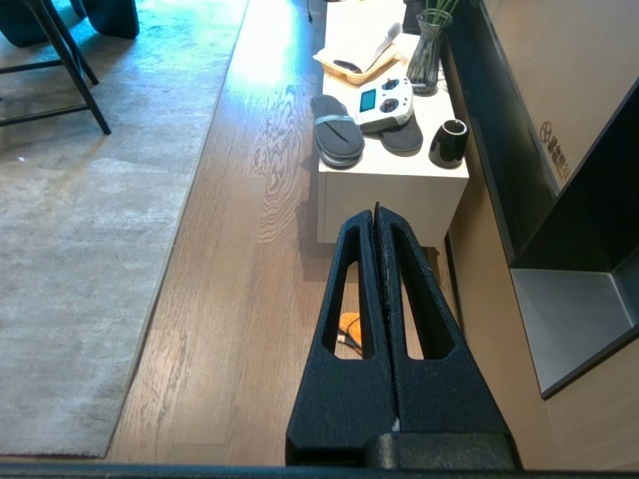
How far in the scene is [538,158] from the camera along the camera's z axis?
0.852 m

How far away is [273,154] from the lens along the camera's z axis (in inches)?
66.80

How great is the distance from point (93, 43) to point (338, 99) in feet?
5.165

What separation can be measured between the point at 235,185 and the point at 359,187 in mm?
625

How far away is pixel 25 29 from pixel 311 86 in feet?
4.408

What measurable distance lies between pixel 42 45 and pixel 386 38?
1770mm

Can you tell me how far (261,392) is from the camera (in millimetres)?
1138

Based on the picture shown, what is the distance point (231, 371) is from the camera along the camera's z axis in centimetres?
117.0

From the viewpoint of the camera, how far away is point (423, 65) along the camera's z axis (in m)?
1.240

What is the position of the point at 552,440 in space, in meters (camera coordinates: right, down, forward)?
(0.423, 0.365, 0.752)

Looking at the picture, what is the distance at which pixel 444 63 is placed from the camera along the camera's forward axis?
4.743 ft

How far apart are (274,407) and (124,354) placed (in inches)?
17.28

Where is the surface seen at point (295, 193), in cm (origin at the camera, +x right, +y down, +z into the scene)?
(-8.9, -17.1, 157.5)

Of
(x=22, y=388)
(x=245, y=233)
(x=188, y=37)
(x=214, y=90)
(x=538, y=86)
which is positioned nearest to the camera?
(x=538, y=86)

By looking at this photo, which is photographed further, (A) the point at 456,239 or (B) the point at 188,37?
(B) the point at 188,37

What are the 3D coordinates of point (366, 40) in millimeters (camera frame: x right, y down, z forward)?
(144, -619, 1320)

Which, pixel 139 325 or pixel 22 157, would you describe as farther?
pixel 22 157

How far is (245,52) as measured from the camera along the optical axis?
213.4cm

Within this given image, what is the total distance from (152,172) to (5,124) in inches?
21.36

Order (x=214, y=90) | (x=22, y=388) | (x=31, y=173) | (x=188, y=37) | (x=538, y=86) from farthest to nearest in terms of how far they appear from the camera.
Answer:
(x=188, y=37), (x=214, y=90), (x=31, y=173), (x=22, y=388), (x=538, y=86)

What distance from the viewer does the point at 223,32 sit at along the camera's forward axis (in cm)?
224.9

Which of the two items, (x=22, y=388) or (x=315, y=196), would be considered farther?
(x=315, y=196)

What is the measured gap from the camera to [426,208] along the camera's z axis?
117.6cm
